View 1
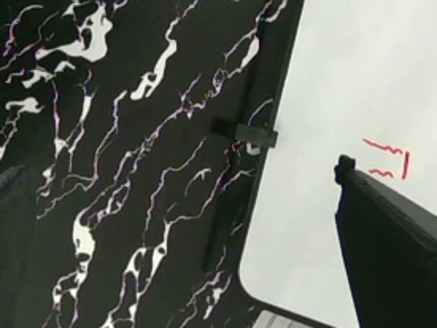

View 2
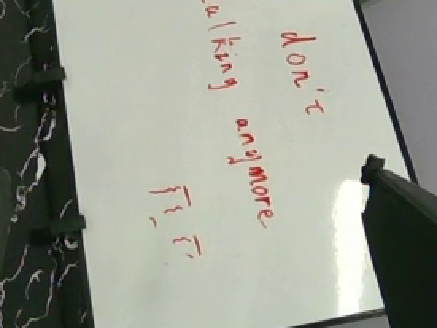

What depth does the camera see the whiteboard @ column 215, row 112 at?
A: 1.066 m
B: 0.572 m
B
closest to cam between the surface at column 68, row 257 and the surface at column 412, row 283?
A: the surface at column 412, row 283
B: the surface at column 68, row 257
A
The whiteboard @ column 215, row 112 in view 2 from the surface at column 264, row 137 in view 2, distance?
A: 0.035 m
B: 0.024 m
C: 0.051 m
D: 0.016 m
C
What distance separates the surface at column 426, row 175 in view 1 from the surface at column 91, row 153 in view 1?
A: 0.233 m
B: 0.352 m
A
